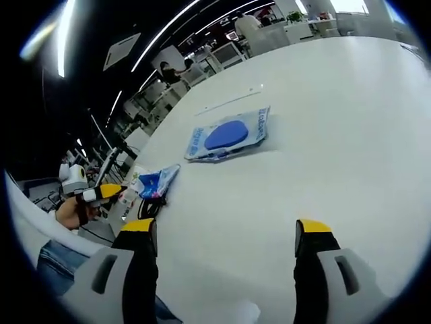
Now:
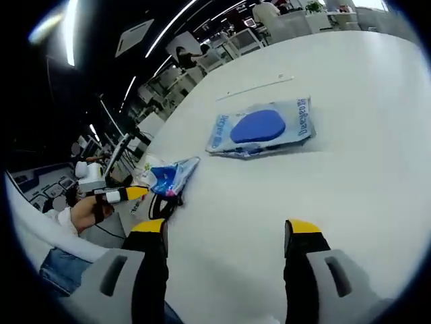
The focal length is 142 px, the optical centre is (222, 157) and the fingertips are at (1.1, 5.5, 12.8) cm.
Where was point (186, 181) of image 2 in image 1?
[169, 185]
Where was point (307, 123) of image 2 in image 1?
[263, 128]
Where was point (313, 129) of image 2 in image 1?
[266, 132]
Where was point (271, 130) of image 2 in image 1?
[236, 137]
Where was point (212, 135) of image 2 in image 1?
[189, 145]
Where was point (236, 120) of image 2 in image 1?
[209, 131]
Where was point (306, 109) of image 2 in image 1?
[264, 117]
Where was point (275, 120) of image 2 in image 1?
[240, 128]
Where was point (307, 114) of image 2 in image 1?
[264, 120]
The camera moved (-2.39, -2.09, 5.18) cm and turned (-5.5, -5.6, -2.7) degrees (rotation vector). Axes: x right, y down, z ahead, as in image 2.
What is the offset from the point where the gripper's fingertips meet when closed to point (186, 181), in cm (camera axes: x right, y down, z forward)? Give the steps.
In image 1: (169, 185)
Lens distortion: too large to triangulate
Depth by eye ≈ 30.7 cm
Right of the camera ≈ -8.0 cm
Down from the camera ≈ 5.3 cm
From the fingertips = (right, down, depth) - fingertips = (-8.0, 5.3, 30.7) - (1.1, 5.5, 12.8) = (-9.1, -0.2, 17.9) cm
Is that point where the fingertips would close? no
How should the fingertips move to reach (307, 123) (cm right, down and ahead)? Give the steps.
In image 1: (263, 128)
Lens distortion: too large to triangulate
Depth by eye ≈ 17.3 cm
Right of the camera ≈ 12.0 cm
Down from the camera ≈ -4.9 cm
From the fingertips = (right, down, depth) - fingertips = (12.0, -4.9, 17.3) - (1.1, 5.5, 12.8) = (10.9, -10.4, 4.5) cm
Is that point where the fingertips would close? no
